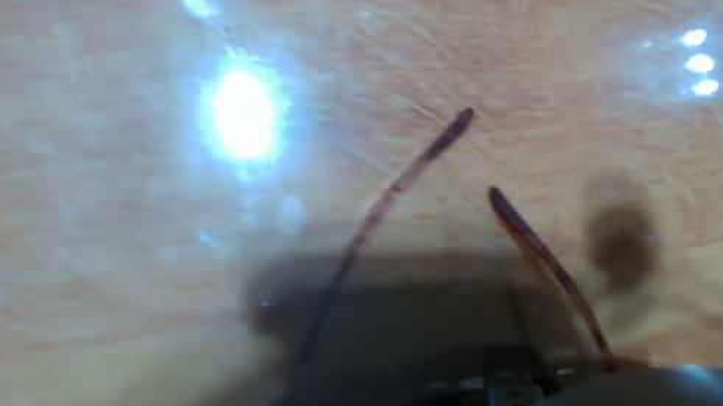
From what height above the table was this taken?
21.1 cm
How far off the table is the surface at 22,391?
0.0 cm
